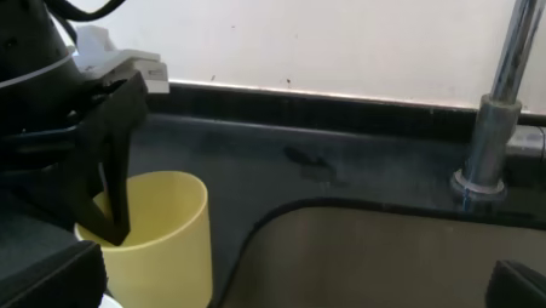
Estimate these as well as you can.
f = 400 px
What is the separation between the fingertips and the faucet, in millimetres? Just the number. 341
